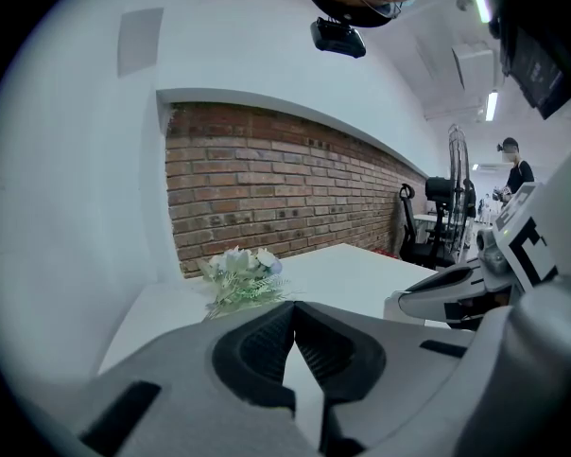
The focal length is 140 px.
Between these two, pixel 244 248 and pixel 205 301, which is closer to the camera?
pixel 205 301

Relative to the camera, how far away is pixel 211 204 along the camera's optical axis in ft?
1.883

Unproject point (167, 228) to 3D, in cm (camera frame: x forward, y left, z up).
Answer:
(48.6, 47.4, 0.1)

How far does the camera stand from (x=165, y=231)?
46.9cm

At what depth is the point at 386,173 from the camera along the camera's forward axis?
1192mm

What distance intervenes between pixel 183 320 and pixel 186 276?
414 millimetres

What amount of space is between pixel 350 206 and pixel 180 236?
40.71 inches

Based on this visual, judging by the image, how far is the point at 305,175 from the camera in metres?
0.771

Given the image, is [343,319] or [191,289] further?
[191,289]

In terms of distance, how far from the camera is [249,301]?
0.895 ft

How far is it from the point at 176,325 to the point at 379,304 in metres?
0.407

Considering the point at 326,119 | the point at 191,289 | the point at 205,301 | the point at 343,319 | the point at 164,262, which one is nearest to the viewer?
the point at 343,319

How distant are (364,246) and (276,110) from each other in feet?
3.819

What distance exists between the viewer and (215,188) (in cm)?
57.2

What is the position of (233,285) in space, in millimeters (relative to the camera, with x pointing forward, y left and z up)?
(253, 98, -107)

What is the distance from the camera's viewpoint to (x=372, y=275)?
0.351 metres

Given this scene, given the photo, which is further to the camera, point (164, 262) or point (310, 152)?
point (310, 152)

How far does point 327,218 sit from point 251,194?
0.491 m

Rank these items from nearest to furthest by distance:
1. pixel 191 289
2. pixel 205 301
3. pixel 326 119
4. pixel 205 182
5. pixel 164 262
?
pixel 205 301 < pixel 191 289 < pixel 164 262 < pixel 205 182 < pixel 326 119

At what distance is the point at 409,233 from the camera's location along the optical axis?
3.773ft

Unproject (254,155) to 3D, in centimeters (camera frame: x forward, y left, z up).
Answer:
(63.0, 14.7, 34.5)

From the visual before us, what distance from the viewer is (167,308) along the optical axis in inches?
9.61

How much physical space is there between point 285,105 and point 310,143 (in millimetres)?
272
